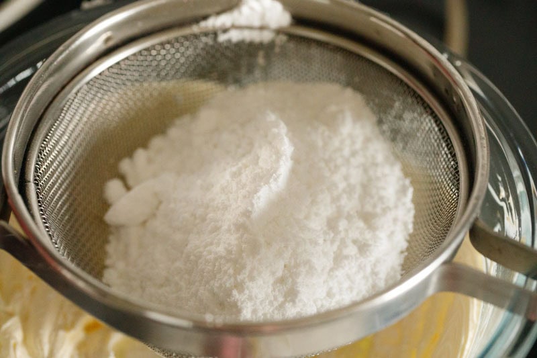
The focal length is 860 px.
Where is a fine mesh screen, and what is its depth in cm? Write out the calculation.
Pixel: (184, 90)
Edge pixels: (43, 137), (440, 120)
Span in the image = sqrt((440 - 43)^2 + (137 - 120)^2) = 397 px
Physical span ≈ 16.1 cm
Depth = focal length * physical span / span in the image = 860 * 16.1 / 397 = 34.9 cm
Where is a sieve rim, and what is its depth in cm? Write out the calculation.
Pixel: (178, 32)
Edge pixels: (34, 136), (447, 116)
Span in the image = sqrt((447 - 34)^2 + (136 - 116)^2) = 413 px
Physical span ≈ 16.1 cm
Depth = focal length * physical span / span in the image = 860 * 16.1 / 413 = 33.5 cm
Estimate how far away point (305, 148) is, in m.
0.335
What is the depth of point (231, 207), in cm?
31.4
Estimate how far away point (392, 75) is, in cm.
34.4
